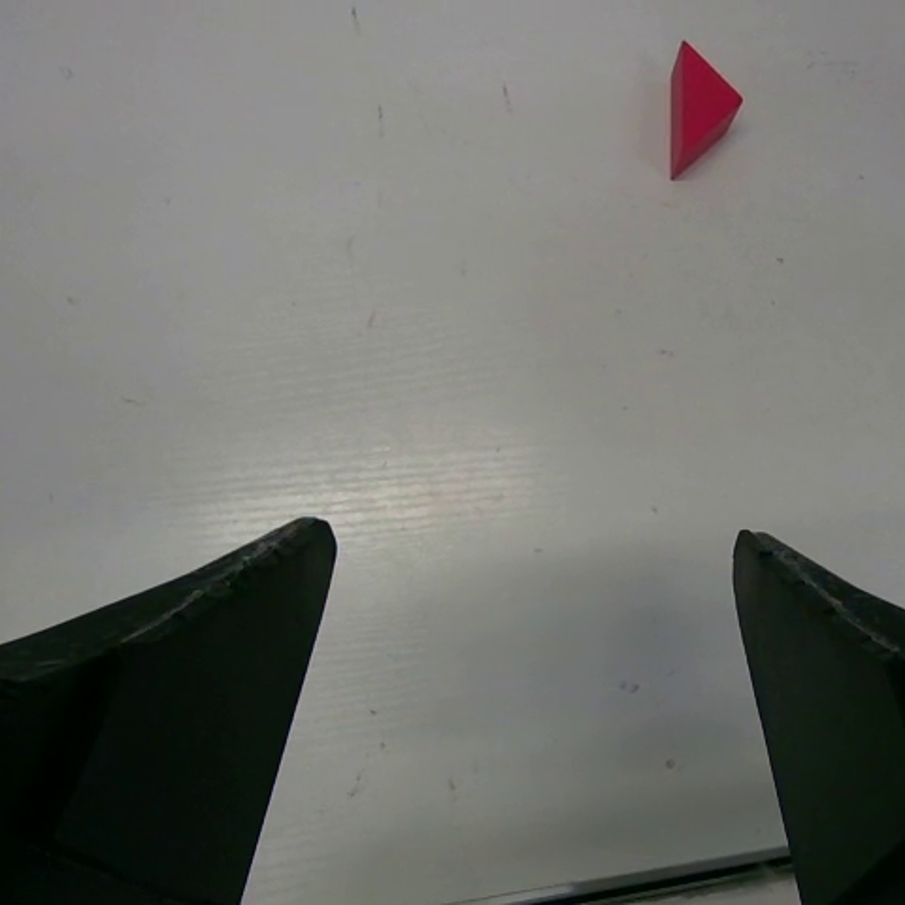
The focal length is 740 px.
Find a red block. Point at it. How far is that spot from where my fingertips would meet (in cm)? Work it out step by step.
Where the fingertips would meet: at (527, 542), depth ≈ 14.9 cm
Red block: at (706, 102), depth ≈ 34.9 cm
Ahead = object depth - fingertip depth = 34.9 - 14.9 = 20.0 cm
Right of the fingertips ≈ 7.6 cm
Down from the fingertips ≈ -18.6 cm
Straight-line distance = sqrt(ahead^2 + right^2 + down^2) = sqrt(20.0^2 + 7.6^2 + (-18.6)^2) = 28.3 cm
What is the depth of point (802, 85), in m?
0.384
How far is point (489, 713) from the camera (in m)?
0.339
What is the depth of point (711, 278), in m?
0.369
